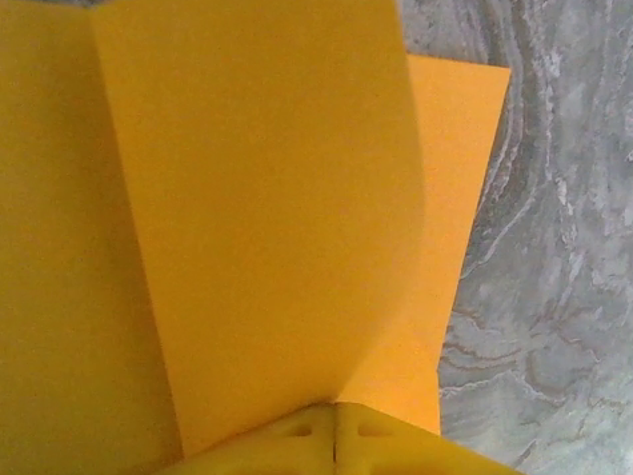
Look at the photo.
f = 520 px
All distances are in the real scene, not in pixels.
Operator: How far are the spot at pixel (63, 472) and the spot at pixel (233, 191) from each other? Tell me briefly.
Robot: Looks like 4.0 centimeters.
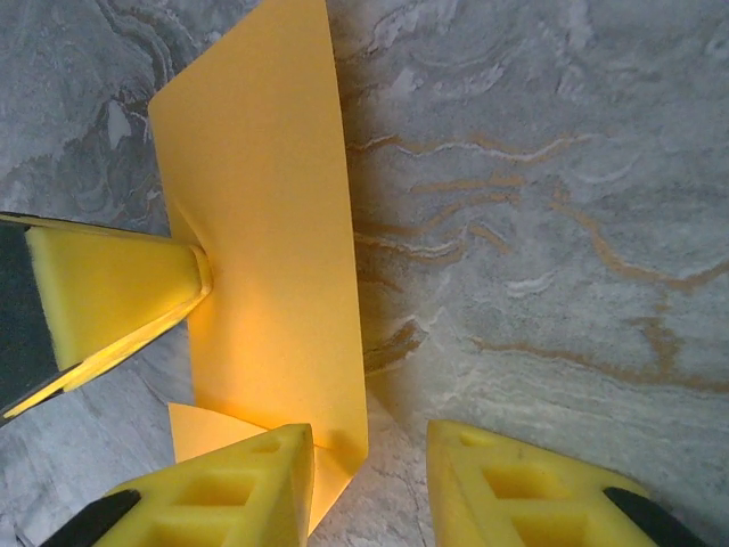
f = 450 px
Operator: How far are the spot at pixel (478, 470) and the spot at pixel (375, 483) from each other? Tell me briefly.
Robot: Looks like 4.8 centimeters.
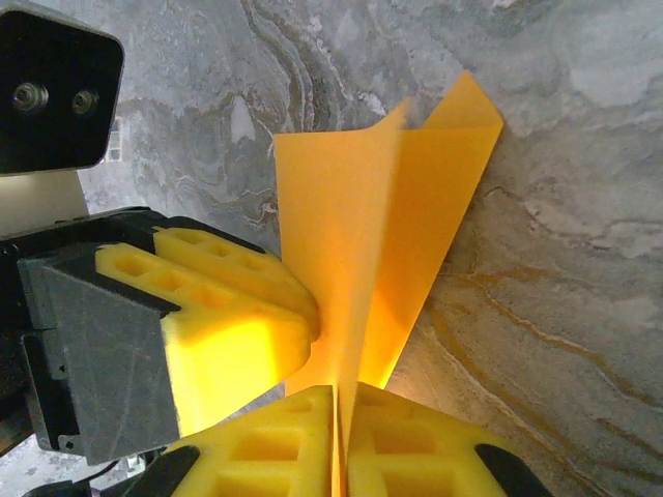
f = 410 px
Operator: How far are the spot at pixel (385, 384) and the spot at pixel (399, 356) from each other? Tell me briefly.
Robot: Looks like 1.2 centimeters.
